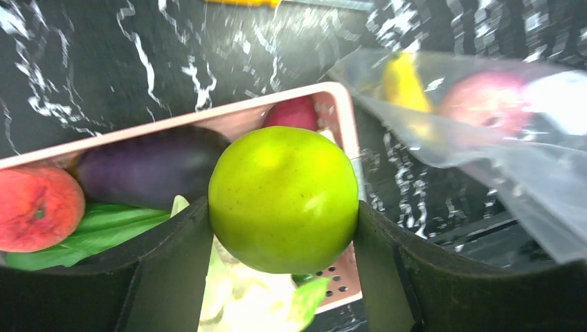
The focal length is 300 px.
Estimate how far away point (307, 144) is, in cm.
12.4
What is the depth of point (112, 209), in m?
0.26
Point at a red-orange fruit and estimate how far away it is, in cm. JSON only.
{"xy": [38, 207], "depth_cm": 20.2}
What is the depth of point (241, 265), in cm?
20.8
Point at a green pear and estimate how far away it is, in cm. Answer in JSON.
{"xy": [284, 197], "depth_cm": 11.3}
